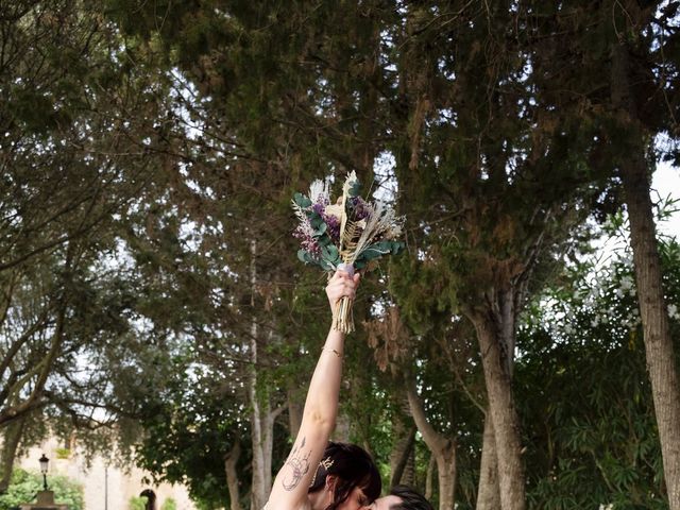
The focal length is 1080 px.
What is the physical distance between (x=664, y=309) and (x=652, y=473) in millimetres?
4265

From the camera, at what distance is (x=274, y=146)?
37.2 feet

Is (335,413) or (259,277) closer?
(335,413)

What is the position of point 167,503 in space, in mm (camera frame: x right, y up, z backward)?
(-8220, -11811, -51219)

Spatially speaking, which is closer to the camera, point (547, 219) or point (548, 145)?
point (548, 145)

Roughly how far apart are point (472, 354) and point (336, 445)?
36.9 ft

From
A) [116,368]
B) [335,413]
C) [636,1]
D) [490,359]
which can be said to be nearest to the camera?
[335,413]

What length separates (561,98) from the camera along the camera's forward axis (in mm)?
9797

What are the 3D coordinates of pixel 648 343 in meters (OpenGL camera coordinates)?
(2.50, -0.72, -8.72)

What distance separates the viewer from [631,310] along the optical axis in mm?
12969

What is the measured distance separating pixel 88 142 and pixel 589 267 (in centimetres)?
730

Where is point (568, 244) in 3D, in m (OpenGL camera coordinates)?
(3.39, 0.15, -15.93)

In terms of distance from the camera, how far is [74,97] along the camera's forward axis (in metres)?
10.5

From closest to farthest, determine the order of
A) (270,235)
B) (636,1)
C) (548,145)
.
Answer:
1. (636,1)
2. (548,145)
3. (270,235)

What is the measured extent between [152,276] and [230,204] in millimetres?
5216

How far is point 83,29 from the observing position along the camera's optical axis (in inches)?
541

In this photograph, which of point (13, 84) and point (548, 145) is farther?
point (13, 84)

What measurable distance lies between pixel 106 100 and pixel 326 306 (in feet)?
12.7

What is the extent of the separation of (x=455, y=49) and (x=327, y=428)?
7.02m

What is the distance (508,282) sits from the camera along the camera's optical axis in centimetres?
1100

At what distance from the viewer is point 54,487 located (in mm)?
51906

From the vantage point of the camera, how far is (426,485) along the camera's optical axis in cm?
1661

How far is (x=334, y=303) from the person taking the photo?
3412 millimetres
